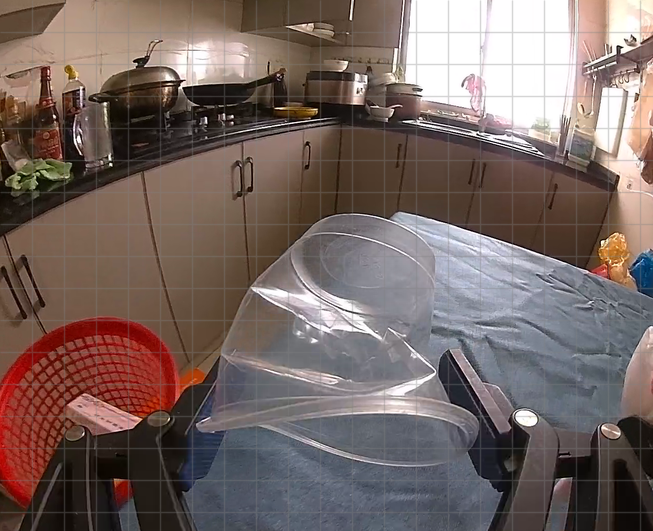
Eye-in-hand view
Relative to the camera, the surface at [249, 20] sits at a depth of 128 centimetres.
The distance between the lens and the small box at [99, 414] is 23 centimetres.
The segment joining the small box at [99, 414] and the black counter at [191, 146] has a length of 75 centimetres.
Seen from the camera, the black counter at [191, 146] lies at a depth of 79 centimetres.
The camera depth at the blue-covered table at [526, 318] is 31 centimetres.
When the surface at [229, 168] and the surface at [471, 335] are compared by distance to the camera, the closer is the surface at [471, 335].
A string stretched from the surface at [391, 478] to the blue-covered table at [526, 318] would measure 25 centimetres.
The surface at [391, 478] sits 16 centimetres from the camera.
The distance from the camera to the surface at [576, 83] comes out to 118 centimetres.
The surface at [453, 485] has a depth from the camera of 16 centimetres.
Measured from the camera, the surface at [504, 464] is 6 centimetres away.
